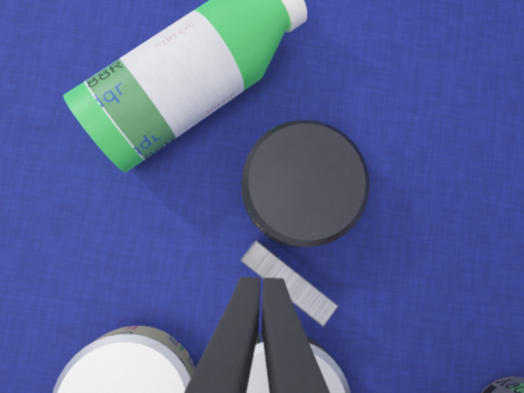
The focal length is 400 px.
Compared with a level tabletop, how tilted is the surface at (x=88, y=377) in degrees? About 0 deg.
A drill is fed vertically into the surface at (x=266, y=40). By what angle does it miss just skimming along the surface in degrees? About 36 deg.
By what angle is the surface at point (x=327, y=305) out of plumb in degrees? About 89 deg.
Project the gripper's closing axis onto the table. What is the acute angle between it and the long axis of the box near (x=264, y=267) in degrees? About 36 deg.
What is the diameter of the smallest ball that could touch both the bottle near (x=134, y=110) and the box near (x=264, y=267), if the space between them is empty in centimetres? About 9 cm.
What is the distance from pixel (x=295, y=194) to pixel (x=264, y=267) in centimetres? About 5 cm.
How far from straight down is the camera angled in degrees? About 8 deg.
